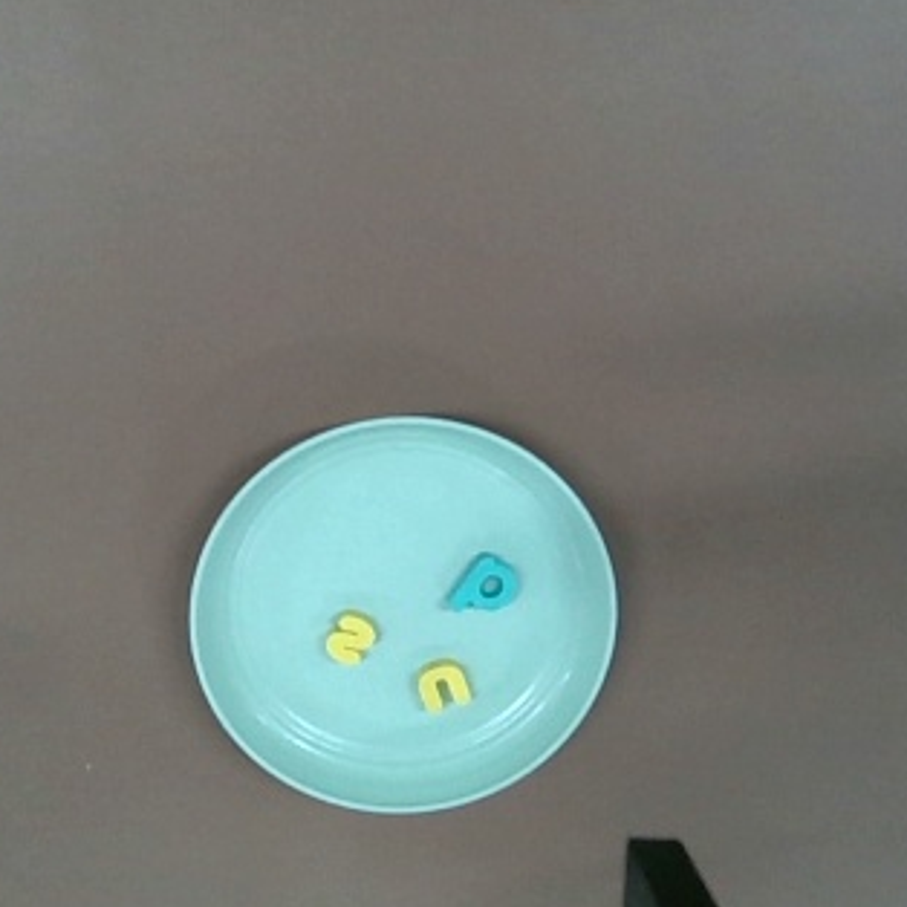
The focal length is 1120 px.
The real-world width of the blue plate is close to 197 millimeters.
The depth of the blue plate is 537 millimeters.
